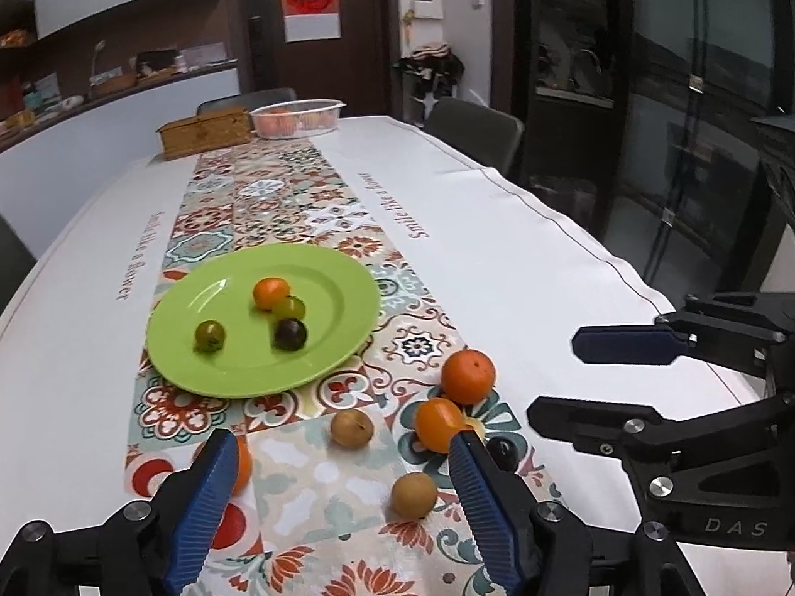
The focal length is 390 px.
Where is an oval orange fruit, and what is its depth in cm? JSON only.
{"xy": [438, 424], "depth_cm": 23.7}
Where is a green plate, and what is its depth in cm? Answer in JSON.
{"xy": [198, 374], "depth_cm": 29.4}
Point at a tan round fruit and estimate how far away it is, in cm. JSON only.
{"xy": [412, 495], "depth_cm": 20.5}
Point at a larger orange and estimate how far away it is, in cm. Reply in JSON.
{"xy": [467, 376], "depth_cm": 26.0}
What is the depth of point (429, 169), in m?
0.679
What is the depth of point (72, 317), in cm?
39.8
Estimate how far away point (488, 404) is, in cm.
27.4
